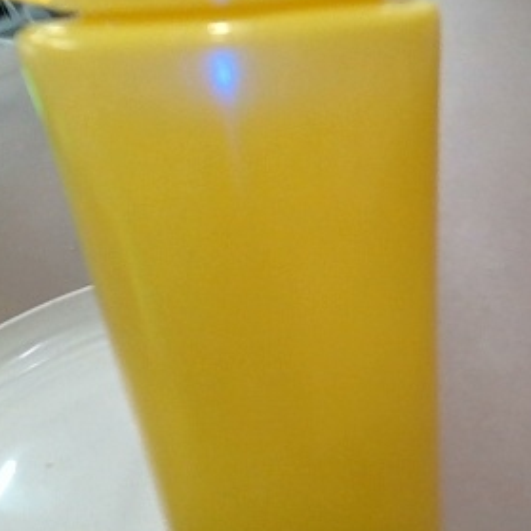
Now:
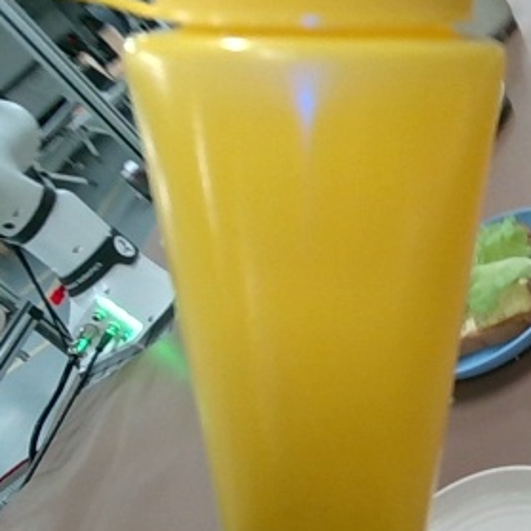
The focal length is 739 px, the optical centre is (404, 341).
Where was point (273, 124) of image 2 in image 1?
moved
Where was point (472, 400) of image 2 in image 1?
hidden
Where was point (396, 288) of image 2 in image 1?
moved
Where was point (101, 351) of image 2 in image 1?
out of view
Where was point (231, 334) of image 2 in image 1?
moved
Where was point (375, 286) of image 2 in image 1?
moved
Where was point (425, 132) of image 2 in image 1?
moved
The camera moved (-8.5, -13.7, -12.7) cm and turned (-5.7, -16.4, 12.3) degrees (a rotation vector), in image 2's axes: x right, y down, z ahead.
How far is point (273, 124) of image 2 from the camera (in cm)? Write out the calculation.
Match in image 1: it moved, so can't triangulate
Estimated depth ≈ 7.2 cm
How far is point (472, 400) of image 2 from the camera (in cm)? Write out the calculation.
Match in image 1: hidden, so can't triangulate
Estimated depth ≈ 59.2 cm
